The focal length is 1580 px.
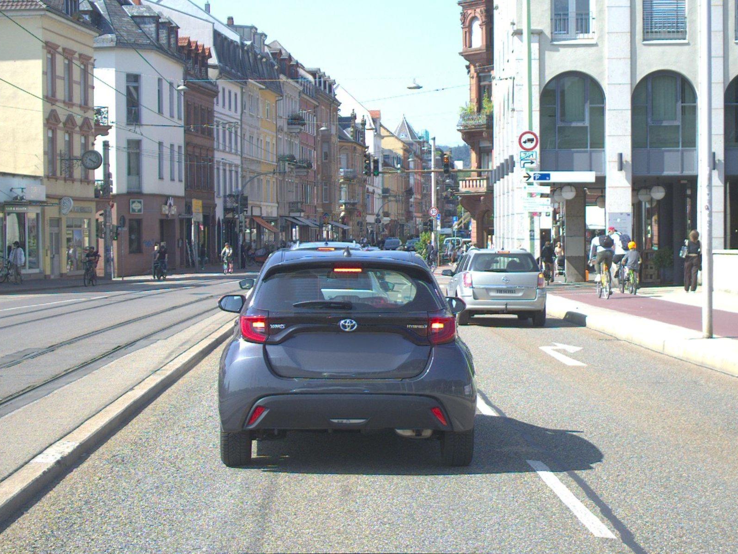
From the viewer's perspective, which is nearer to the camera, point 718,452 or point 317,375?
point 317,375

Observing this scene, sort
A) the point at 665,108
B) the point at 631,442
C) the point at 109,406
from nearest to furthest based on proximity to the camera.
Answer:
the point at 631,442 < the point at 109,406 < the point at 665,108

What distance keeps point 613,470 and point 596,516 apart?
2018 mm

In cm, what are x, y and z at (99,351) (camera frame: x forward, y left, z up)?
(2168, 370, -102)

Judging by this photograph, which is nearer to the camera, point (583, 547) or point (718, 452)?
point (583, 547)

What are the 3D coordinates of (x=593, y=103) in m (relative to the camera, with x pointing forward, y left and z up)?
(49.71, -7.05, 5.40)

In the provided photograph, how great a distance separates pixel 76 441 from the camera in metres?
11.4

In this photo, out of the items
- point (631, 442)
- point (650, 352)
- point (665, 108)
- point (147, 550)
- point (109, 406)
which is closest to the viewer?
point (147, 550)

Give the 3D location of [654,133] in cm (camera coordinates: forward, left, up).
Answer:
(4954, -895, 445)

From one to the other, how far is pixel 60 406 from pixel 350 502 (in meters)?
5.33

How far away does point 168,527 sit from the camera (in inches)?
337

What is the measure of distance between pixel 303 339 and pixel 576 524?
8.13 ft

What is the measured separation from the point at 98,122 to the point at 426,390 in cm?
6826

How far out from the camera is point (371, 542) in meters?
8.21

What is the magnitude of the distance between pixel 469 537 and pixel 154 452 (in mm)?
3858

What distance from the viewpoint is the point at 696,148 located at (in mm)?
49352

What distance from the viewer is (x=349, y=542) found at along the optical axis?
8.13 meters

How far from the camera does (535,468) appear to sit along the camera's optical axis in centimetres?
1088

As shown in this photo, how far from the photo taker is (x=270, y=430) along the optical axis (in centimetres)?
1031

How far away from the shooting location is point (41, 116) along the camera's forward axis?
2795 inches

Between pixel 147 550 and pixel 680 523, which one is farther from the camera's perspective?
pixel 680 523

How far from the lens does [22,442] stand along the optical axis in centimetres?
1145

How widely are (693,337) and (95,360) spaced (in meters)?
8.80
